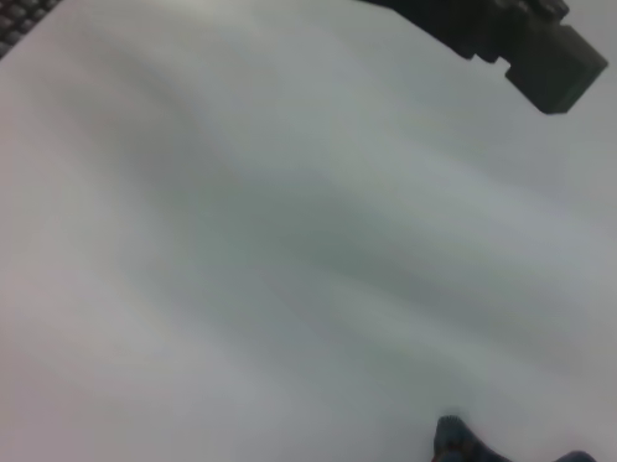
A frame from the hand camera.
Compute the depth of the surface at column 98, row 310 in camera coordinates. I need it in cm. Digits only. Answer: 30.0
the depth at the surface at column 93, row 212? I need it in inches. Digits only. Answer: 13.0
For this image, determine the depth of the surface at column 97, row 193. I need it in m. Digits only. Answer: 0.336
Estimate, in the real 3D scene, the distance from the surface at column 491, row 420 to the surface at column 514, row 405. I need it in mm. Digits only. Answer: 14
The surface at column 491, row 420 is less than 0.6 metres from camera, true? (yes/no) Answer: yes
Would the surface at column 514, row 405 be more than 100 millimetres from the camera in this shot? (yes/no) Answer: yes
